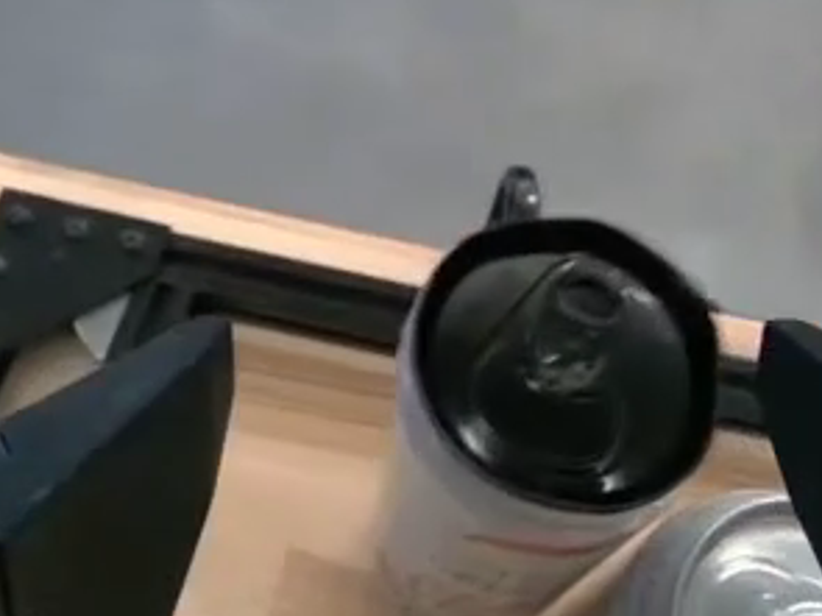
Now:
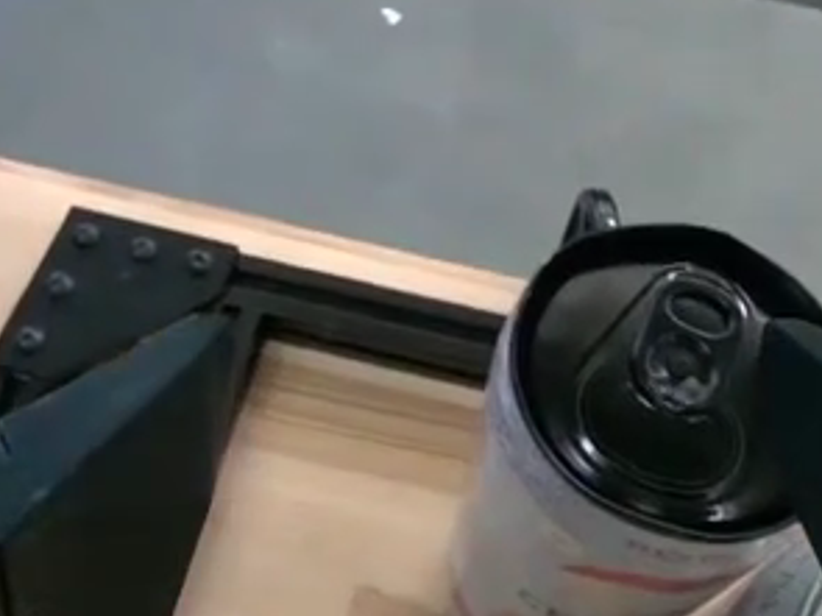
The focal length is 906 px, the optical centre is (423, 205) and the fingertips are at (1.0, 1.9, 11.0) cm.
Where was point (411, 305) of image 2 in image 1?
[340, 281]
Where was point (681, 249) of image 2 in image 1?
[577, 241]
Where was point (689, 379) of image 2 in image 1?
[577, 364]
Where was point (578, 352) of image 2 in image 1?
[475, 341]
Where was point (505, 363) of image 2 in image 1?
[408, 353]
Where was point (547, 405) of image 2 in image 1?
[445, 391]
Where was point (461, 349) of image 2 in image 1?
[388, 321]
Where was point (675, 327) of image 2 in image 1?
[566, 315]
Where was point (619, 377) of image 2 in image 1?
[513, 364]
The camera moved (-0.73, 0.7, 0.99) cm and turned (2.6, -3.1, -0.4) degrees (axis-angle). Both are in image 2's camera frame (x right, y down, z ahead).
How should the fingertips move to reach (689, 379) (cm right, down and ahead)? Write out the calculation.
Match in image 1: (577, 364)
Lens distortion: small
Without the rotation = (577, 364) rotated by (-2.6, 3.1, 0.4) degrees = (628, 410)
Parallax in x = 628 − 689 = -61 px
Pixels from centre = 628 − 423 = 205 px
Depth = (focal length × move right − pixels from centre × move ahead) / parallax = (906 × (-0.73) − 205 × 0.99) / (-61) = (-661.38 − 202.95) / (-61) = -864.33 / (-61) = 14.2 cm
Right of the camera = (x − centre x) × depth / focal length = (689 − 423) × 14.2 / 906 = 4.2 cm
Down from the camera = (y − centre y) × depth / focal length = (379 − 205) × 14.2 / 906 = 2.7 cm
From the fingertips = (right, down, depth) − fingertips = (4.2, 2.7, 14.2) − (1.0, 1.9, 11.0) = (3.2, 0.8, 3.2) cm
Between the fingers? no
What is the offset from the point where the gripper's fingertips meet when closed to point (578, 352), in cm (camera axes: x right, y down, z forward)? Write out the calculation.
Match in image 1: (475, 341)
Lens distortion: small
Without the rotation = (475, 341) rotated by (-2.6, 3.1, 0.4) degrees = (524, 385)
Parallax in x = 524 − 578 = -54 px
Pixels from centre = 524 − 423 = 101 px
Depth = (focal length × move right − pixels from centre × move ahead) / parallax = (906 × (-0.73) − 101 × 0.99) / (-54) = (-661.38 − 99.99) / (-54) = -761.37 / (-54) = 14.1 cm
Right of the camera = (x − centre x) × depth / focal length = (578 − 423) × 14.1 / 906 = 2.4 cm
Down from the camera = (y − centre y) × depth / focal length = (352 − 205) × 14.1 / 906 = 2.3 cm
From the fingertips = (right, down, depth) − fingertips = (2.4, 2.3, 14.1) − (1.0, 1.9, 11.0) = (1.4, 0.4, 3.1) cm
Between the fingers? no
